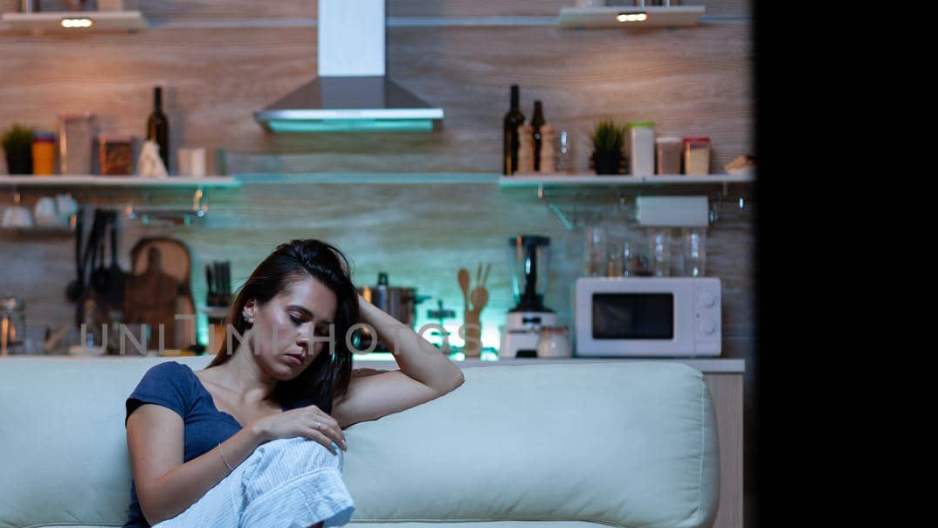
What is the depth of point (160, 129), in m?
5.188
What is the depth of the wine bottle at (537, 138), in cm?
509.4
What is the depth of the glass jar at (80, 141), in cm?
521.1
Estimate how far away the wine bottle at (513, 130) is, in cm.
510.2
